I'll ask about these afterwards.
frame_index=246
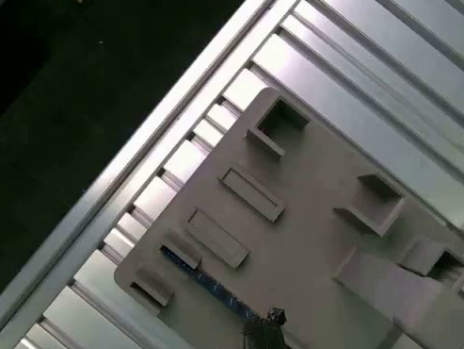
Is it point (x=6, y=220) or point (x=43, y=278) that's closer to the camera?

point (x=43, y=278)

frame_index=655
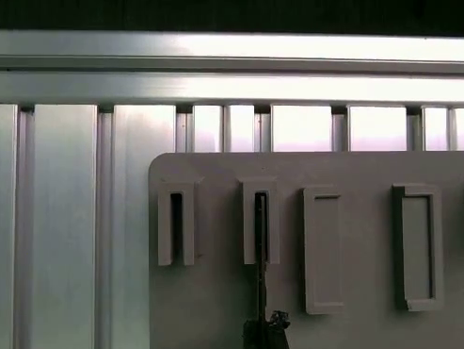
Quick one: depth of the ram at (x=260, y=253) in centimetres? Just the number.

16.4

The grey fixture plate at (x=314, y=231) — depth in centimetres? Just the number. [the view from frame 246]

30.8

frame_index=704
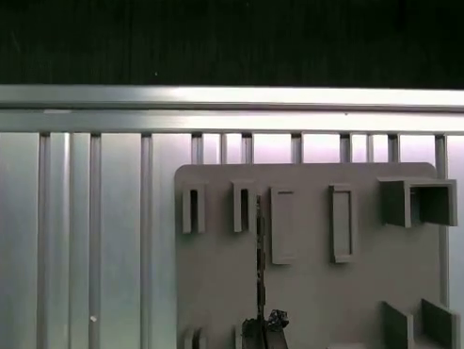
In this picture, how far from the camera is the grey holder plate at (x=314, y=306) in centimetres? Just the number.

28.6

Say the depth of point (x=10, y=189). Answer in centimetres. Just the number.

28.8

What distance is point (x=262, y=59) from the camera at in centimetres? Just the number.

111.3

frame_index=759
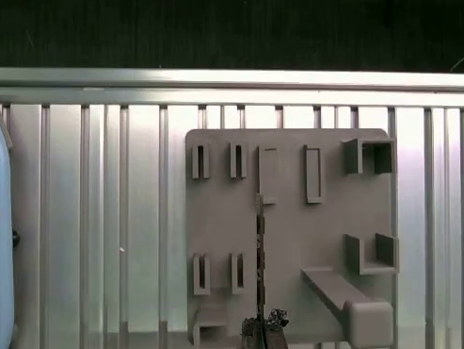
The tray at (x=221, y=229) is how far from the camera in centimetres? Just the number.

37.2

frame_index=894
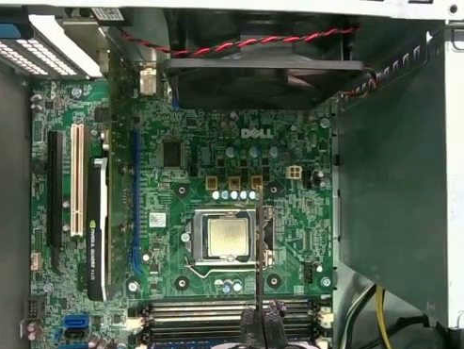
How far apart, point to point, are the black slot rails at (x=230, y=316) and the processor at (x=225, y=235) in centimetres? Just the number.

6.6

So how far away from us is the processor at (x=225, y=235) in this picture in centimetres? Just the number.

30.1

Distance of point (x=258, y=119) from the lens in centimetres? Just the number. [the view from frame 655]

19.2

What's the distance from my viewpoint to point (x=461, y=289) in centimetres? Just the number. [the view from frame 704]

29.4

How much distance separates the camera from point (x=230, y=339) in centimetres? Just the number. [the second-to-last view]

35.9

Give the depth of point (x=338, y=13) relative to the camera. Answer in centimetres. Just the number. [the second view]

101.8

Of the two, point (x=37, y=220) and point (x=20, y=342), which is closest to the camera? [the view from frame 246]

point (x=20, y=342)

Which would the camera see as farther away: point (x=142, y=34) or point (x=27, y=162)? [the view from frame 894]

point (x=27, y=162)

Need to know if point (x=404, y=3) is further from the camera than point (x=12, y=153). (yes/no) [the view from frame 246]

No

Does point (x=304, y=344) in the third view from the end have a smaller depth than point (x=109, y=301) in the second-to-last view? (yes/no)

Yes

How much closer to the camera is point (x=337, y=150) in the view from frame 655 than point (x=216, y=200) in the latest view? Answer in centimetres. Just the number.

11.5

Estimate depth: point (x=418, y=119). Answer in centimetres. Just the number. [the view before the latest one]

38.8

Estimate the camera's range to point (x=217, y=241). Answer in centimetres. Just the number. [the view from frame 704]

28.6

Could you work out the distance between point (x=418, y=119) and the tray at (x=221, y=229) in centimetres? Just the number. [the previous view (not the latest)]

23.5

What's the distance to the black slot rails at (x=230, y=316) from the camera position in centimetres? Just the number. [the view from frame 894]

30.1

